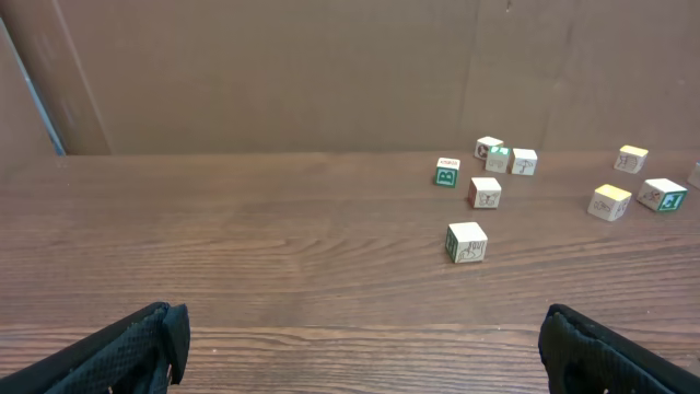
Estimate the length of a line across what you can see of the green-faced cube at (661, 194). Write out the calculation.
Actual span ≈ 4.2 cm
Edges: (654, 210), (669, 180)
Apparent span = √((669 − 654)² + (210 − 180)²) = 34 px
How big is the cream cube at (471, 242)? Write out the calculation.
Actual span ≈ 4.0 cm
Edges: (445, 242), (486, 242)
Apparent span = 486 − 445 = 41 px
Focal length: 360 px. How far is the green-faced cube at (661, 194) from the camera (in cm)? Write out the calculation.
Distance = focal length × actual span ÷ apparent span = 360 × 4.2 ÷ 34 = 44.5 cm
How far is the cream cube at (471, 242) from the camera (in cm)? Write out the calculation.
Distance = focal length × actual span ÷ apparent span = 360 × 4.0 ÷ 41 = 35.1 cm
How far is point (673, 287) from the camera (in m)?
0.324
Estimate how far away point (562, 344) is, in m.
0.077
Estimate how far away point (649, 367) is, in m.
0.062
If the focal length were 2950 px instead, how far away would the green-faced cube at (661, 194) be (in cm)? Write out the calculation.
Distance = focal length × actual span ÷ apparent span = 2950 × 4.2 ÷ 34 = 364.4 cm
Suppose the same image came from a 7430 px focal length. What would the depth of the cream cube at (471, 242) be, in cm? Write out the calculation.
Distance = focal length × actual span ÷ apparent span = 7430 × 4.0 ÷ 41 = 724.9 cm
